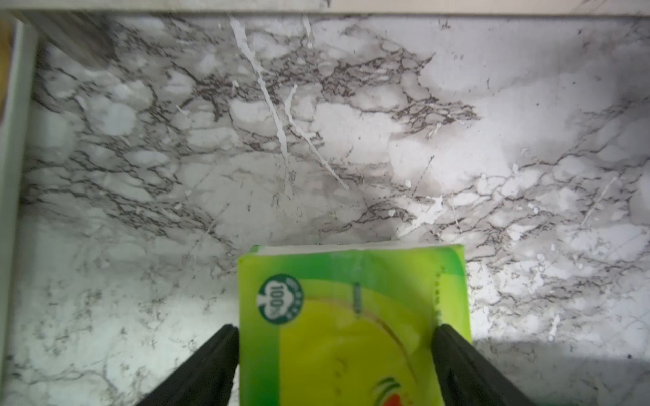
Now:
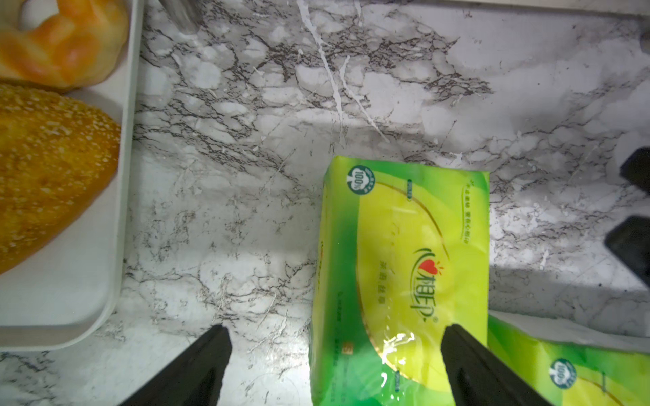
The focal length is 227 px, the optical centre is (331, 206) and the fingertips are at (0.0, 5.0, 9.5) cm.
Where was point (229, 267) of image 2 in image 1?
[143, 359]
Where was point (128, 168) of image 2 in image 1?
[12, 240]
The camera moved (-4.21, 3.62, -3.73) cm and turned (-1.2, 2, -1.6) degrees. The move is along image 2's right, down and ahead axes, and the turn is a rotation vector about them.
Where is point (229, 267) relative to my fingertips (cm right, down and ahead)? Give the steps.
Match in image 1: (143, 359)
Lens distortion: small
Corrected for the turn = (143, 359) rotated by (1.2, -2, 1.6) degrees = (128, 351)
Disparity in x = 128 - 229 = -101 px
Pixels from centre = 128 - 331 = -203 px
Depth = (focal length · move right - pixels from centre · move ahead) / disparity = (227 · (-4.21) - (-203) · (-3.73)) / (-101) = (-955.67 - 757.19) / (-101) = -1712.86 / (-101) = 17.0 cm
Right of the camera ≈ -7.6 cm
Down from the camera ≈ 4.3 cm
Offset = (right, down, depth) - fingertips = (-7.6, 4.3, 17.0) - (0.0, 5.0, 9.5) = (-7.6, -0.7, 7.5) cm
Between the fingers? no
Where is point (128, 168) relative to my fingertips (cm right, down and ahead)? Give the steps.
Match in image 1: (12, 240)
Lens distortion: small
Corrected for the turn = (12, 240) rotated by (1.2, -2, 1.6) degrees = (-13, 227)
Disparity in x = -13 - 128 = -141 px
Pixels from centre = -13 - 331 = -344 px
Depth = (focal length · move right - pixels from centre · move ahead) / disparity = (227 · (-4.21) - (-344) · (-3.73)) / (-141) = (-955.67 - 1283.12) / (-141) = -2238.79 / (-141) = 15.9 cm
Right of the camera ≈ -14.2 cm
Down from the camera ≈ -2.5 cm
Offset = (right, down, depth) - fingertips = (-14.2, -2.5, 15.9) - (0.0, 5.0, 9.5) = (-14.2, -7.5, 6.4) cm
Between the fingers? no
